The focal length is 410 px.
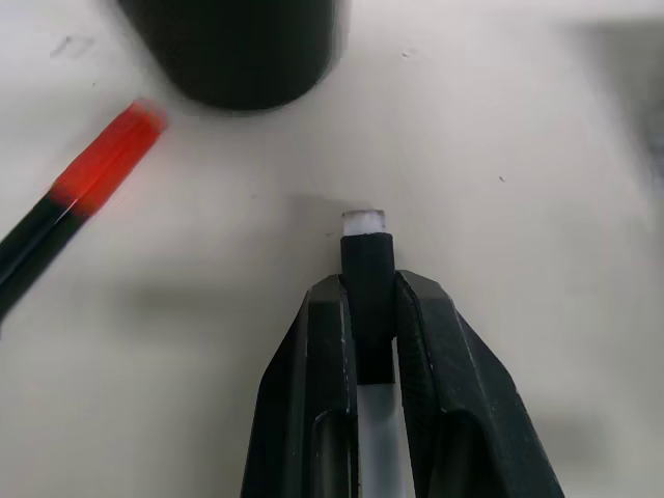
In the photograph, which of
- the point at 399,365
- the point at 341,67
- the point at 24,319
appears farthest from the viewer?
the point at 341,67

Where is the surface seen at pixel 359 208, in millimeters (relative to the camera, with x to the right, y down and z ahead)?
(8, -12, 115)

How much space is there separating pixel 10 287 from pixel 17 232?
1.4cm

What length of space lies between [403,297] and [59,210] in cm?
9.1

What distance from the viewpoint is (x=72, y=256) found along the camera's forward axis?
110mm

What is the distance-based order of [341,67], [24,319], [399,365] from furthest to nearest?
[341,67], [24,319], [399,365]

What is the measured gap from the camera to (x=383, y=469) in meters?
0.086

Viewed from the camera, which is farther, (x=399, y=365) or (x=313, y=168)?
(x=313, y=168)

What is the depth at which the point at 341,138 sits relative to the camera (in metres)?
0.123

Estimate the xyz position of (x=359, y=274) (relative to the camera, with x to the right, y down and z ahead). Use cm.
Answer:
(0.6, 0.5, 9.2)

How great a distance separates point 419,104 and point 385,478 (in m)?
0.104

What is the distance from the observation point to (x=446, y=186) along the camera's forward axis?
11.8 cm

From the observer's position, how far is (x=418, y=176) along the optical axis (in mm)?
119

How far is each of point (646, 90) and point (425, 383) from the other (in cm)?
12.6

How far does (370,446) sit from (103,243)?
0.286 feet

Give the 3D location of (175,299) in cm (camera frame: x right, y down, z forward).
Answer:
(-4.0, 1.3, 10.5)

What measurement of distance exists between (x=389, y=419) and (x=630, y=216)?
91mm

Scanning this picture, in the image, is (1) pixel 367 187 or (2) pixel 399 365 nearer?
(2) pixel 399 365

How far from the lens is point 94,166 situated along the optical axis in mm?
109

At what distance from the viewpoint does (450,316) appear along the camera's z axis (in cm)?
7.3

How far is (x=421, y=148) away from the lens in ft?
0.400

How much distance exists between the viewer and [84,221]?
0.111 m
